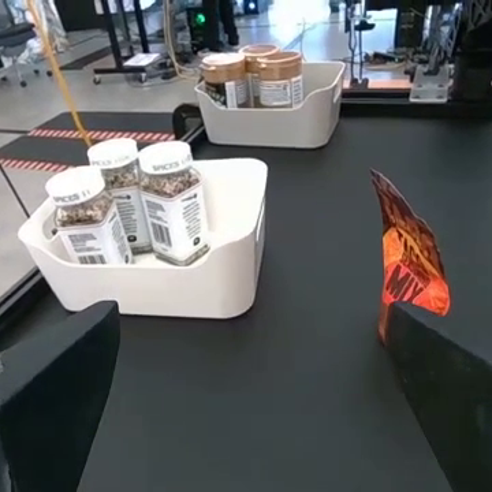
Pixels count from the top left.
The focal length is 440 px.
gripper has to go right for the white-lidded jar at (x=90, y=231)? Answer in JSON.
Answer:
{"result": false}
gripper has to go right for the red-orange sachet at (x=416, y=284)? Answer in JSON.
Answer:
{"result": true}
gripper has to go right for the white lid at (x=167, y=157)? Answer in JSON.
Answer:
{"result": false}
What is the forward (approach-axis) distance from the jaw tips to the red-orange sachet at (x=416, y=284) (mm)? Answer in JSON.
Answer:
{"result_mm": 163}
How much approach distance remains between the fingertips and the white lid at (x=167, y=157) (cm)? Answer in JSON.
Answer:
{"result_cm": 27.7}
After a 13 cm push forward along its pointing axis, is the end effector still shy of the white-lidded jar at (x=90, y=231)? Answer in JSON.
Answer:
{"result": true}
